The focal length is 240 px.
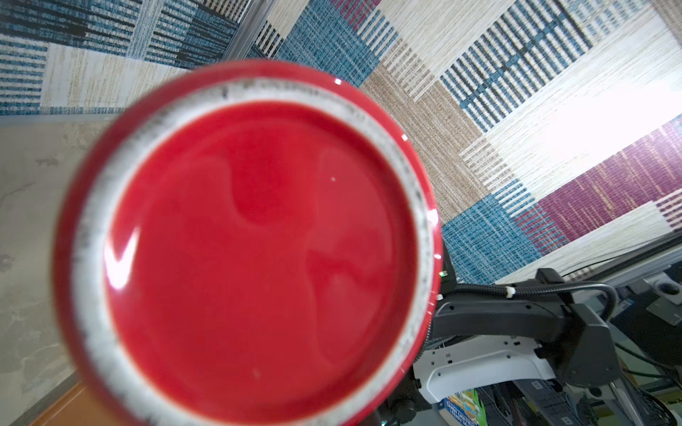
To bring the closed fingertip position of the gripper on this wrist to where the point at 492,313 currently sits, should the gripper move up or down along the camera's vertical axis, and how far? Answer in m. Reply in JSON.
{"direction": "down", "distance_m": 0.083}

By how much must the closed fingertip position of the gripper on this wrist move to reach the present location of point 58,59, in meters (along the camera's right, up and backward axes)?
(-0.422, 0.267, -0.280)

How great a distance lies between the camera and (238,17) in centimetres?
58.6

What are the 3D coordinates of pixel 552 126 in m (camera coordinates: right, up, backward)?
(0.484, 0.158, -0.510)

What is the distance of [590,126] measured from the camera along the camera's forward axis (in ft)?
1.62

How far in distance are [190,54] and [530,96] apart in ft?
2.49

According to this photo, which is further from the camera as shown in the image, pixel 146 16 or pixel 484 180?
pixel 484 180

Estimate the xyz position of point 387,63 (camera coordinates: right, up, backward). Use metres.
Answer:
(0.141, 0.311, -0.556)

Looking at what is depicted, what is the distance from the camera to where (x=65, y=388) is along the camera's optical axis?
0.810 ft

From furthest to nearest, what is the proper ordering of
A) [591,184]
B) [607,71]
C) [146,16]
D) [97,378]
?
[591,184]
[607,71]
[146,16]
[97,378]

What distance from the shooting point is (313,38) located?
586 millimetres

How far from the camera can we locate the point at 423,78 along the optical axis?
1.789 ft

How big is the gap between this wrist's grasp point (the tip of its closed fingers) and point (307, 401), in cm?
4.8

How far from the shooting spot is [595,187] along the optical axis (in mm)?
529

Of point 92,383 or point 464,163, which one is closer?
point 92,383

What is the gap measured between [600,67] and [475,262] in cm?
45.8

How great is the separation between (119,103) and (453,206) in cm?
80.5

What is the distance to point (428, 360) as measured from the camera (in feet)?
1.35

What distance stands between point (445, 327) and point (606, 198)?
0.53 meters

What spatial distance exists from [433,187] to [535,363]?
1.241 ft

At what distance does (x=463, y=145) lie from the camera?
1.866ft

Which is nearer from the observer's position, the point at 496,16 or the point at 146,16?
the point at 146,16

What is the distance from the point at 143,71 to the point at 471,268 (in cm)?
91.0

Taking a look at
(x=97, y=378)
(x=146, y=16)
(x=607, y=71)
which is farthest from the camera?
(x=607, y=71)

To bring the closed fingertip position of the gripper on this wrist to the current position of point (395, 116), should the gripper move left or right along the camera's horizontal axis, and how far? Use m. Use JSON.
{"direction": "right", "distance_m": 0.168}

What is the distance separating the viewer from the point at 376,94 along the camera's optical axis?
0.58 metres

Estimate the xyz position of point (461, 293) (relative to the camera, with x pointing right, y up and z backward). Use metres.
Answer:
(0.189, -0.115, -0.334)
